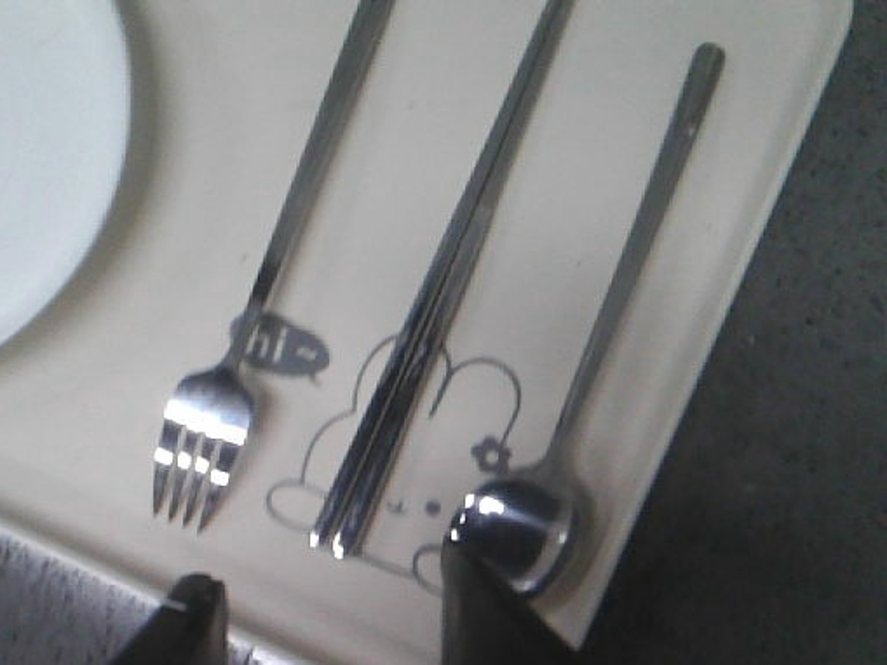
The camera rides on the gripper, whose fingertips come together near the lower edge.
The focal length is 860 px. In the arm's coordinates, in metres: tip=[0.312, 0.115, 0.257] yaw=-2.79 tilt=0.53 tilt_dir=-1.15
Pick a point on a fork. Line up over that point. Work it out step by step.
Fork: pixel (211, 408)
Where the gripper would land: (364, 584)
Gap right in the image: about -0.042 m
Gap up in the image: about 0.052 m
Image right, in the arm's axes = (cos(yaw), sin(yaw)) = (cos(-2.79), sin(-2.79)) = (-0.939, -0.344)
Image up, in the arm's axes = (-sin(yaw), cos(yaw)) = (0.344, -0.939)
Move = gap right * image right + gap up * image up = -0.042 * (-0.939, -0.344) + 0.052 * (0.344, -0.939) = (0.057, -0.034) m
New position = tip + move = (0.312, 0.115) + (0.057, -0.034) = (0.369, 0.081) m
Length of the move = sqrt(0.057^2 + (-0.034)^2) = 0.066 m
Lined up before the move (within 0.02 m)? 0.066 >= 0.02, so no
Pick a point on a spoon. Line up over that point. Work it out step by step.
Spoon: pixel (521, 521)
Where the gripper would land: (364, 584)
Gap right in the image: about 0.044 m
Gap up in the image: about 0.017 m
Image right, in the arm's axes = (cos(yaw), sin(yaw)) = (cos(-2.79), sin(-2.79)) = (-0.939, -0.344)
Image up, in the arm's axes = (-sin(yaw), cos(yaw)) = (0.344, -0.939)
Move = gap right * image right + gap up * image up = 0.044 * (-0.939, -0.344) + 0.017 * (0.344, -0.939) = (-0.035, -0.031) m
New position = tip + move = (0.312, 0.115) + (-0.035, -0.031) = (0.277, 0.084) m
Length of the move = sqrt((-0.035)^2 + (-0.031)^2) = 0.047 m
Lined up before the move (within 0.02 m)? 0.047 >= 0.02, so no
